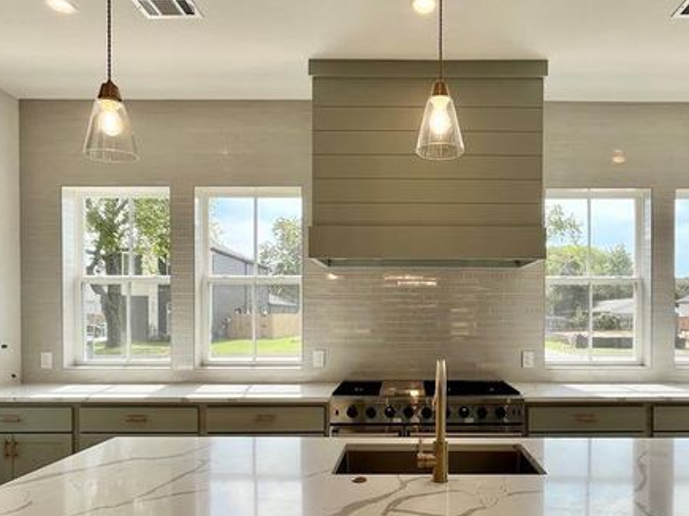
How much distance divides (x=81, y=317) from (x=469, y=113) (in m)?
3.06

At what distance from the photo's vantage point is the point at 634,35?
3100mm

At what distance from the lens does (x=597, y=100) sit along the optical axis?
13.2ft

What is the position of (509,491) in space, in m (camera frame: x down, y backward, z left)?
(0.60, -1.39, -0.42)

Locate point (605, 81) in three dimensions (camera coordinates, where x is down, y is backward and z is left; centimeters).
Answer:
(-112, -371, -169)

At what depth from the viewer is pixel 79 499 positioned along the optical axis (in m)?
1.46

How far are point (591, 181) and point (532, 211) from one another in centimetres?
88

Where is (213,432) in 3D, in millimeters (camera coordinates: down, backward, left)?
(1035, -3419, 751)

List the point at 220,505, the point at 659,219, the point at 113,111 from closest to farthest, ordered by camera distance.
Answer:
the point at 220,505
the point at 113,111
the point at 659,219

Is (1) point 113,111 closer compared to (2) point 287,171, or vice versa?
(1) point 113,111

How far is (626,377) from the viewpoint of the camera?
150 inches

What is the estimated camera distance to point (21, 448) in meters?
3.55

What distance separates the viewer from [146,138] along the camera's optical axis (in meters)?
4.37

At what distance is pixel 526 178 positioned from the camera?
136 inches

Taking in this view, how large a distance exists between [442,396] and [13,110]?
3.99 m

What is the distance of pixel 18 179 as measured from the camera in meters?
4.41

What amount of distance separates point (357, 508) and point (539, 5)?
2.54 metres

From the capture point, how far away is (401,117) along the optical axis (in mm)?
3542

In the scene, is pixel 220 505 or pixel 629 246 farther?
pixel 629 246

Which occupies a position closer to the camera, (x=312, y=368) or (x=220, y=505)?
(x=220, y=505)

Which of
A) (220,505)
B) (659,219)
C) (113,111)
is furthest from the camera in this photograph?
(659,219)

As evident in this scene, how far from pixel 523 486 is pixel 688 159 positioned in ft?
11.3

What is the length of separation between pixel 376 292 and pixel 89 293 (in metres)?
2.08
